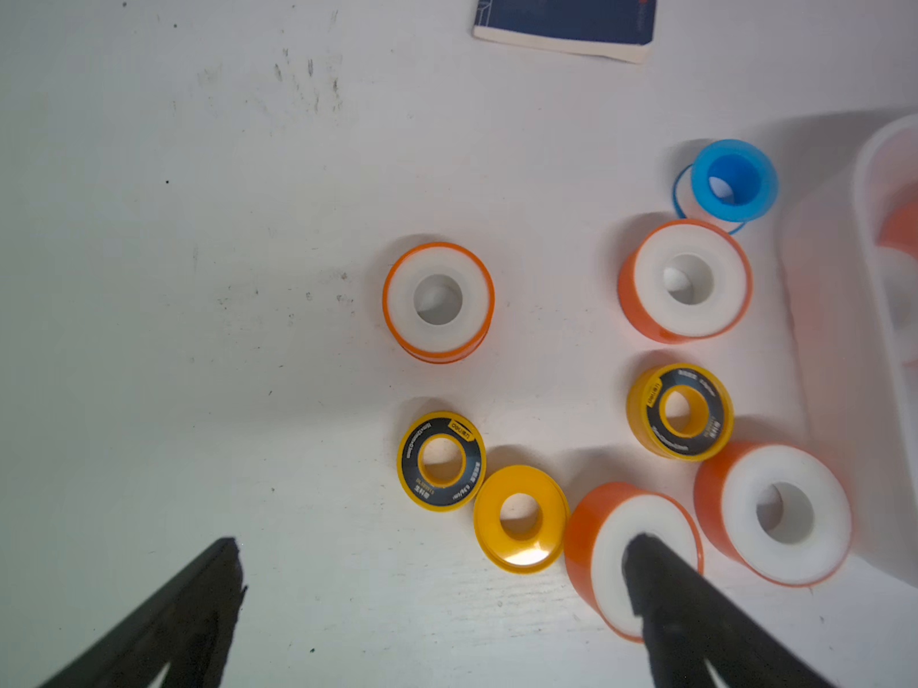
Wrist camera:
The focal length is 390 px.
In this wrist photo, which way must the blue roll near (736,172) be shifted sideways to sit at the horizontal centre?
left
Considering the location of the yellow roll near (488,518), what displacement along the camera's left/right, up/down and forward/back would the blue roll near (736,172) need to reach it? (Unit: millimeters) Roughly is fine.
left 170 millimetres; down 202 millimetres; back 33 millimetres
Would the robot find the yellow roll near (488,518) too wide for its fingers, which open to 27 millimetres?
yep
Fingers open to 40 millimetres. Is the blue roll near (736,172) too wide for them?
yep
